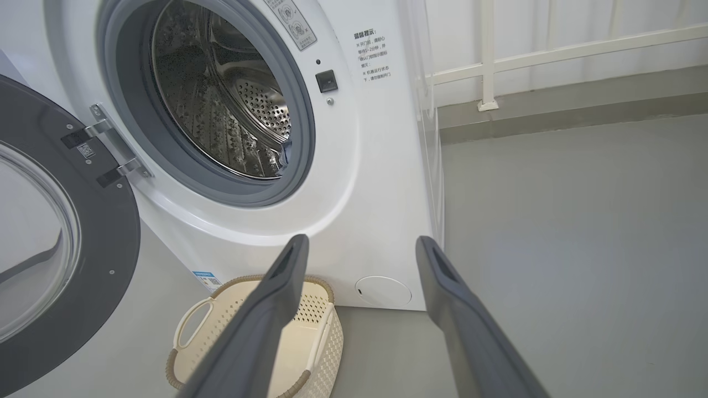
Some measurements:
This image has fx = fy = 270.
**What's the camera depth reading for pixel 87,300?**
Estimated at 40 centimeters.

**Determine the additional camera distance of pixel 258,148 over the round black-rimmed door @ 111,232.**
The gap is 28 centimeters.

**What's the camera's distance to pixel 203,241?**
About 54 centimeters.

